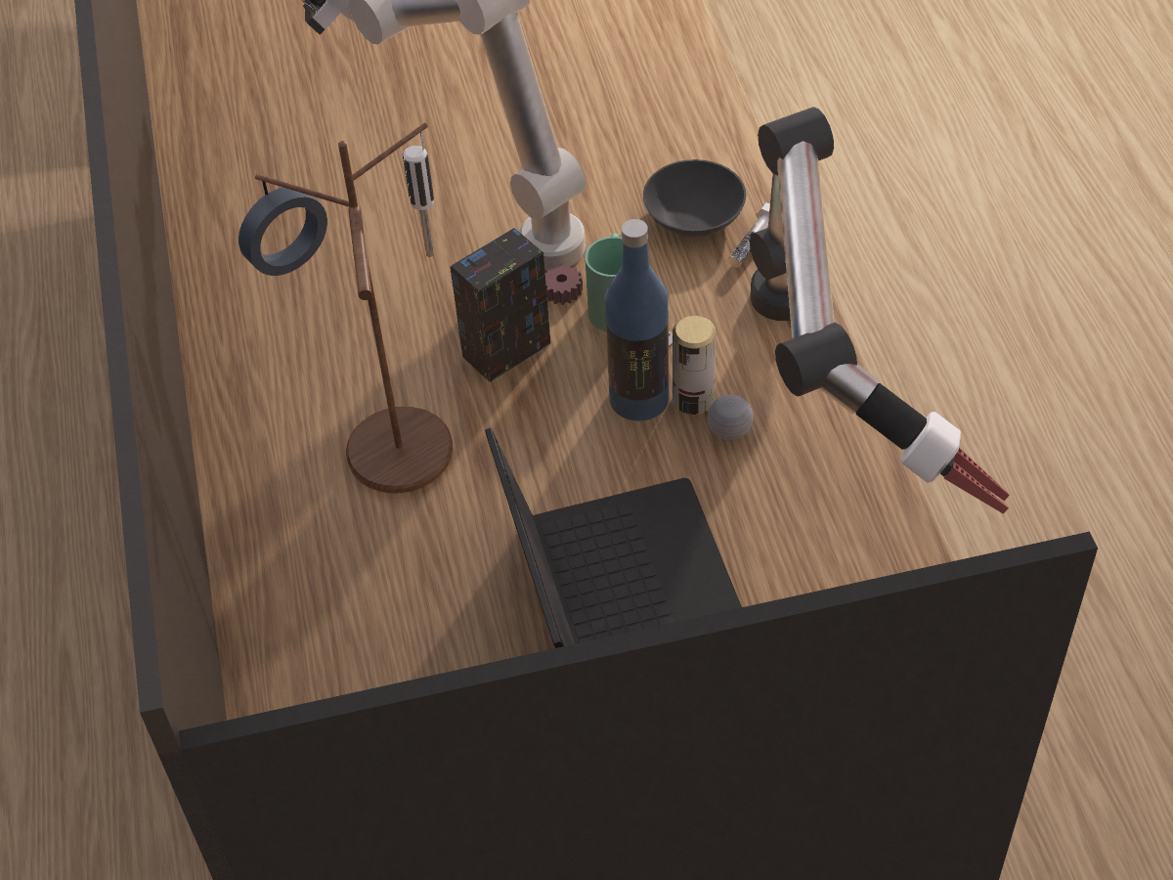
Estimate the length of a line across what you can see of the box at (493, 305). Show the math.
Actual span ~ 11.7 cm
Opposite edges: (457, 311), (547, 298)
Span in the image = sqrt((547 - 457)**2 + (311 - 298)**2) = 91 px
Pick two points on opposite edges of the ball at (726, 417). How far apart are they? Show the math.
Actual span ~ 5.5 cm
Opposite edges: (708, 417), (753, 417)
Span in the image = 753 - 708 = 45 px
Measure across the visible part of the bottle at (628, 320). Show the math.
Actual span ~ 7.4 cm
Opposite edges: (606, 320), (668, 320)
Span in the image = 668 - 606 = 62 px
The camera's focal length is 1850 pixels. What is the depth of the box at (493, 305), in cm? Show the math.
Distance from the camera = focal length * actual span / span in the image = 1850 * 11.7 / 91 = 237.9 cm
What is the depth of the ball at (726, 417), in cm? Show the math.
Distance from the camera = focal length * actual span / span in the image = 1850 * 5.5 / 45 = 226.1 cm
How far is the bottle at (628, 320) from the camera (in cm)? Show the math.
Distance from the camera = focal length * actual span / span in the image = 1850 * 7.4 / 62 = 220.8 cm
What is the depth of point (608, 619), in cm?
213.4
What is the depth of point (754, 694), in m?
1.81
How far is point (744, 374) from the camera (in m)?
2.38
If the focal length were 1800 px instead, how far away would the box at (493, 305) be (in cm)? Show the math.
Distance from the camera = focal length * actual span / span in the image = 1800 * 11.7 / 91 = 231.4 cm
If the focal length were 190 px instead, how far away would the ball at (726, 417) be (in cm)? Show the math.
Distance from the camera = focal length * actual span / span in the image = 190 * 5.5 / 45 = 23.2 cm
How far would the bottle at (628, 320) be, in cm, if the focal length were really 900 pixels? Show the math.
Distance from the camera = focal length * actual span / span in the image = 900 * 7.4 / 62 = 107.4 cm
